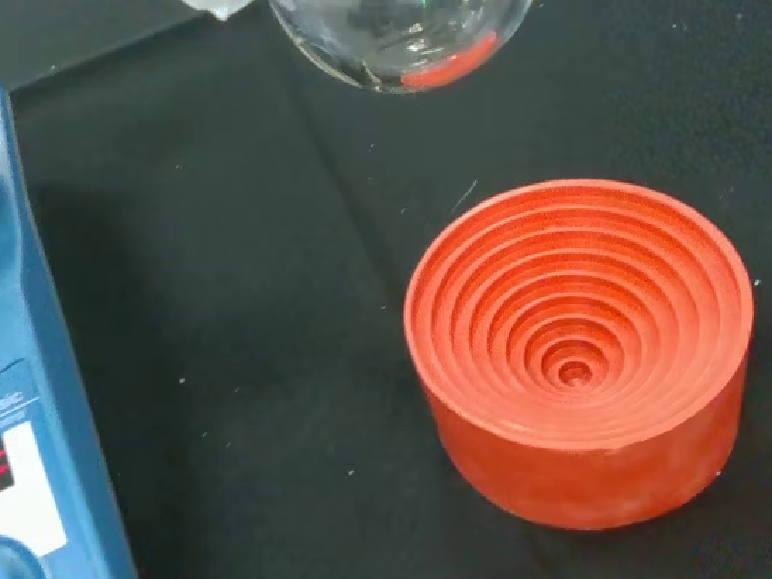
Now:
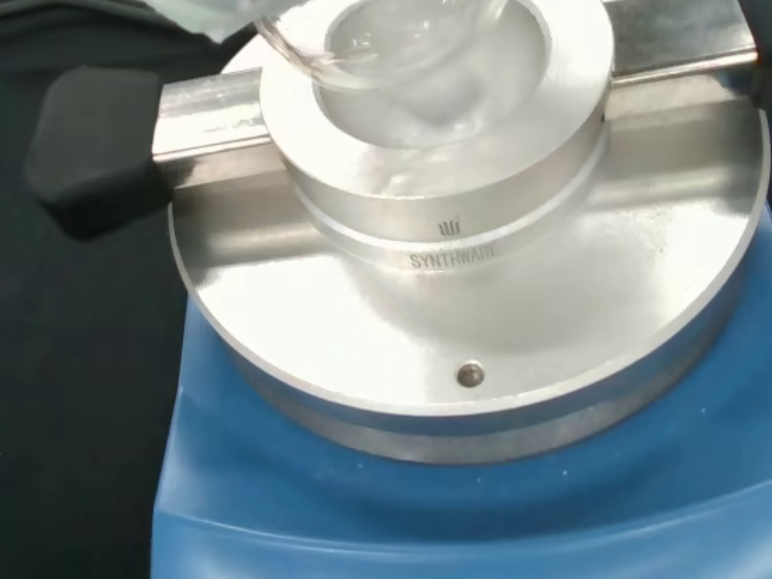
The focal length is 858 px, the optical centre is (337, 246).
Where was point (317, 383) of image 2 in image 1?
out of view
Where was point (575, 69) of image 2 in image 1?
out of view
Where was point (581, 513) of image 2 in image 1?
out of view
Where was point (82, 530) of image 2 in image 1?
out of view
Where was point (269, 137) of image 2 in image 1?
out of view
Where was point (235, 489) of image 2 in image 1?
out of view
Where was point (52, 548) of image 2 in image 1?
out of view
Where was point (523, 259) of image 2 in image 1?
out of view
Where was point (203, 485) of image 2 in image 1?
out of view
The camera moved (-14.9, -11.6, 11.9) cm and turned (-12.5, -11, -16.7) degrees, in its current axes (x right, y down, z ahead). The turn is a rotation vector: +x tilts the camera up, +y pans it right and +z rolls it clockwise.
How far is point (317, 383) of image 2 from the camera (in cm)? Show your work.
Match in image 1: out of view, so can't triangulate
Depth ≈ 18.4 cm
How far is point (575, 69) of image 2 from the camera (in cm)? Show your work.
Match in image 1: out of view, so can't triangulate
Depth ≈ 17.7 cm
